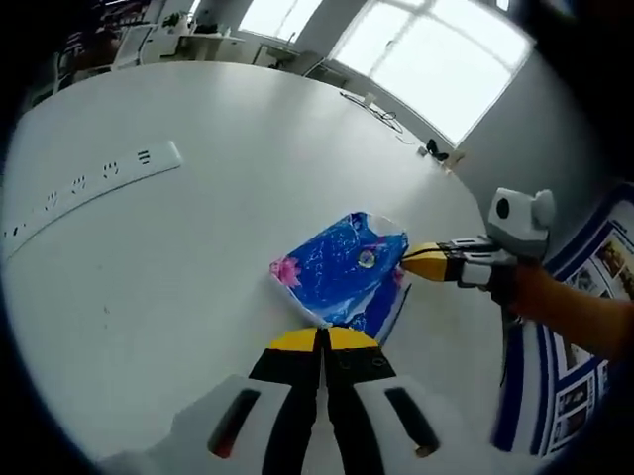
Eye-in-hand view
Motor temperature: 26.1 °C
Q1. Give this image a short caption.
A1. Two grippers at a blue packet

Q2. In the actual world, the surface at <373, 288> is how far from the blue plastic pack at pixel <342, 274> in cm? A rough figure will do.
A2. It's about 3 centimetres.

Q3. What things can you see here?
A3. A white table, a blue packet, two yellow-tipped grippers, a white power strip, cables, windows and a display board with pictures.

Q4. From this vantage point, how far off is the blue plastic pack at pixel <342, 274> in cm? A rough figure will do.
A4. Looks like 16 centimetres.

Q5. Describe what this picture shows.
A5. A gripper with yellow tips reaches toward a crumpled blue packet on a large white table, while another yellow-tipped gripper touches the packet from the right.

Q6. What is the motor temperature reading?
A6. 26.1 °C

